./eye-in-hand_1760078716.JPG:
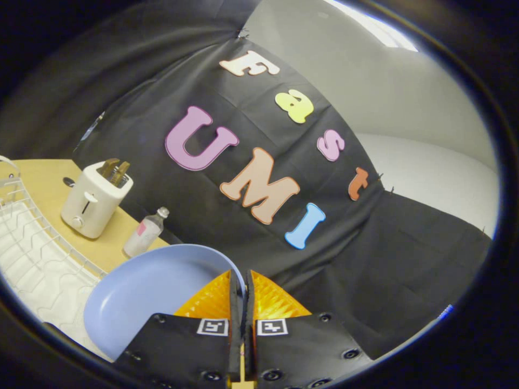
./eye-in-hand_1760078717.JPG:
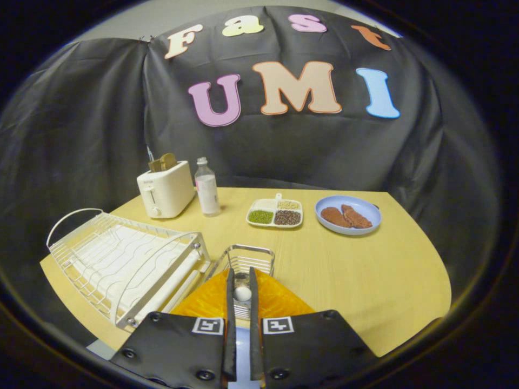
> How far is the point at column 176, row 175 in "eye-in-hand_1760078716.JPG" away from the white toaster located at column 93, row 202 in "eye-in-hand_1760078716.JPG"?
0.488 m
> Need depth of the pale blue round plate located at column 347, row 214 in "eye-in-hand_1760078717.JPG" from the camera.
0.439 m
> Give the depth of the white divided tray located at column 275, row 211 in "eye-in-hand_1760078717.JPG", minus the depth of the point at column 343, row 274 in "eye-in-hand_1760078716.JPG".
-0.447 m
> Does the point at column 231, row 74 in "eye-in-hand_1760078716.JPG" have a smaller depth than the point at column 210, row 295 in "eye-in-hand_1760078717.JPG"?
nope
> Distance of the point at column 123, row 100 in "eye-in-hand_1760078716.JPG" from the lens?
0.572 m
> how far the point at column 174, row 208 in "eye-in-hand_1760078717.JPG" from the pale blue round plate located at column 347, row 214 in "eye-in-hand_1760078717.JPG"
0.514 m
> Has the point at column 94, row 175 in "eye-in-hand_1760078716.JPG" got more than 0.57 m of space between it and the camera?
nope
